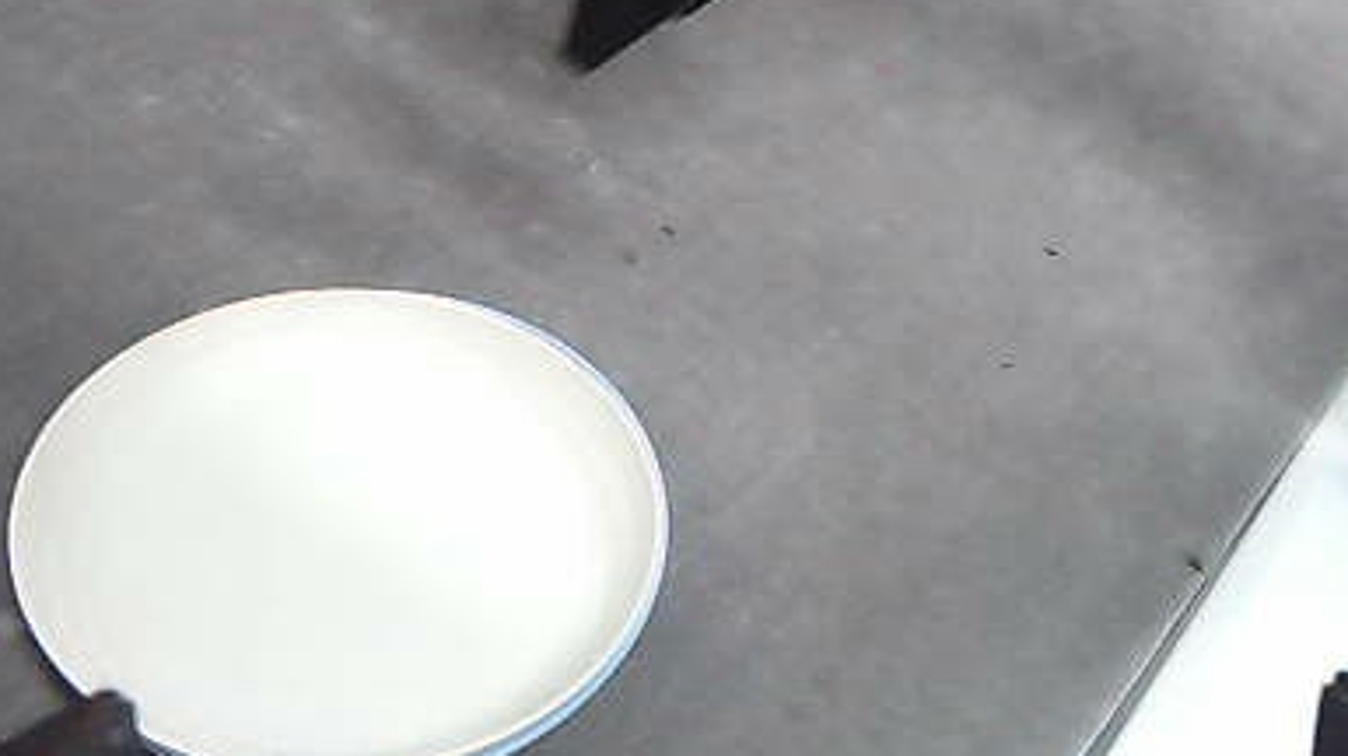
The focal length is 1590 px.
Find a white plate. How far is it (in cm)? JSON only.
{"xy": [344, 533], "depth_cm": 54.3}
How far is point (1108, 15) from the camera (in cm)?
80.8
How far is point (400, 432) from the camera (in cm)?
57.1
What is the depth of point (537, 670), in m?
0.516
